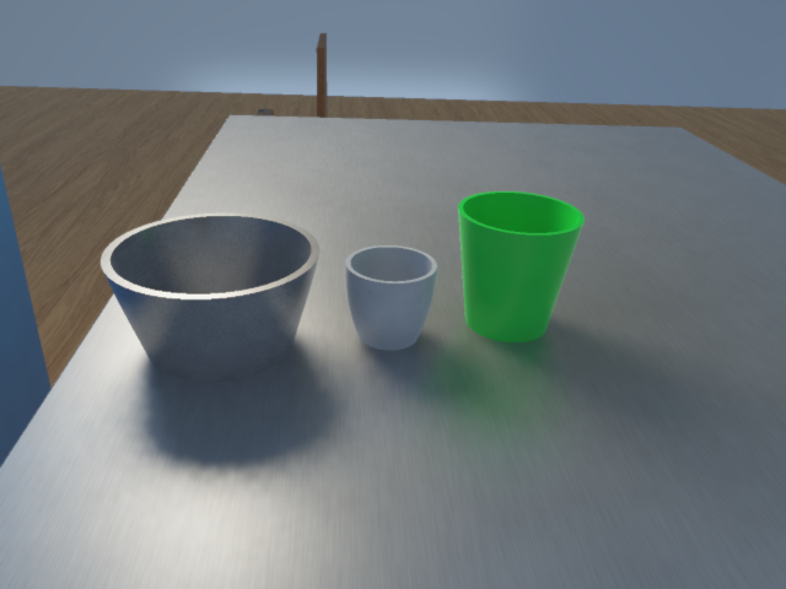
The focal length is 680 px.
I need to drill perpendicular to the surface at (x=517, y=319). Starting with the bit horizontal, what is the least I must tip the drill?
about 9 degrees
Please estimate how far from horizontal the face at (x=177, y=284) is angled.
about 73 degrees
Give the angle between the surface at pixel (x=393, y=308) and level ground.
about 85 degrees
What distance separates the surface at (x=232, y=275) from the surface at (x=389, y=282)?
about 12 centimetres
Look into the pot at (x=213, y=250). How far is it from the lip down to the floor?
about 6 centimetres
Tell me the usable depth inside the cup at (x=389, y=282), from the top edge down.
about 5 centimetres
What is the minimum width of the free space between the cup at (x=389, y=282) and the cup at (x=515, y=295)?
about 2 centimetres
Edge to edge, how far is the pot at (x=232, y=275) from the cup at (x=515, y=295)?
about 9 centimetres
